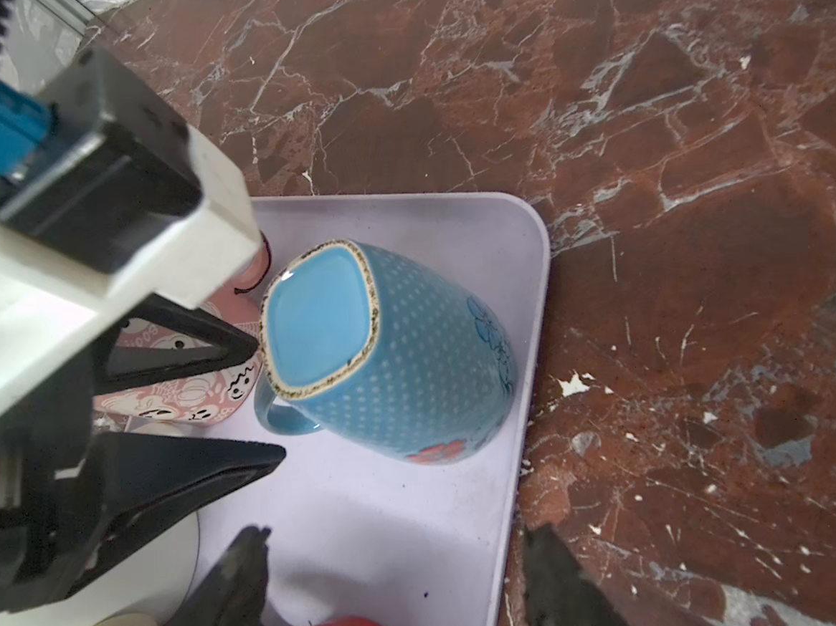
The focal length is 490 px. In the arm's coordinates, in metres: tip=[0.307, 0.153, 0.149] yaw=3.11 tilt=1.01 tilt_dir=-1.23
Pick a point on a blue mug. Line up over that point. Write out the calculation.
Blue mug: pixel (389, 360)
Where the gripper would land: (549, 532)
Error right in the picture ≈ -0.022 m
Error up in the picture ≈ 0.048 m
Picture right, in the arm's axes = (cos(yaw), sin(yaw)) = (cos(3.11), sin(3.11)) = (-1.000, 0.032)
Picture up, in the arm's axes = (-sin(yaw), cos(yaw)) = (-0.032, -1.000)
Move = error right × picture right + error up × picture up = -0.022 × (-1.000, 0.032) + 0.048 × (-0.032, -1.000) = (0.020, -0.049) m
New position = tip + move = (0.307, 0.153) + (0.020, -0.049) = (0.327, 0.104) m
Distance to move = √(0.020² + (-0.049)²) = 0.053 m
Lined up before the move (within 0.02 m)? 0.053 ≥ 0.02, so no
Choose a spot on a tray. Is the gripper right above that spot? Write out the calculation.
Tray: pixel (389, 533)
Where the gripper would land: (549, 532)
Error right in the picture ≈ -0.076 m
Error up in the picture ≈ 0.000 m
Picture right, in the arm's axes = (cos(yaw), sin(yaw)) = (cos(3.11), sin(3.11)) = (-1.000, 0.032)
Picture up, in the arm's axes = (-sin(yaw), cos(yaw)) = (-0.032, -1.000)
Move = error right × picture right + error up × picture up = -0.076 × (-1.000, 0.032) + 0.000 × (-0.032, -1.000) = (0.076, -0.002) m
New position = tip + move = (0.307, 0.153) + (0.076, -0.002) = (0.383, 0.151) m
Distance to move = √(0.076² + (-0.002)²) = 0.076 m
Lined up (within 0.02 m)? 0.076 ≥ 0.02, so no
